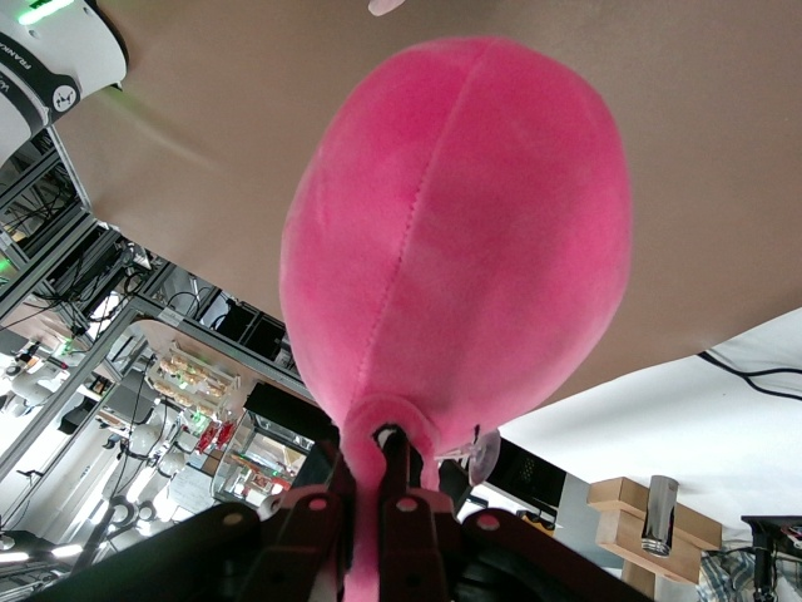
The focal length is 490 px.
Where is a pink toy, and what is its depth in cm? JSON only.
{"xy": [455, 251], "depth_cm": 15.2}
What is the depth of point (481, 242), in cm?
15.3
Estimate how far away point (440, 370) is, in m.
0.15
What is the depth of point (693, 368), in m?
0.78
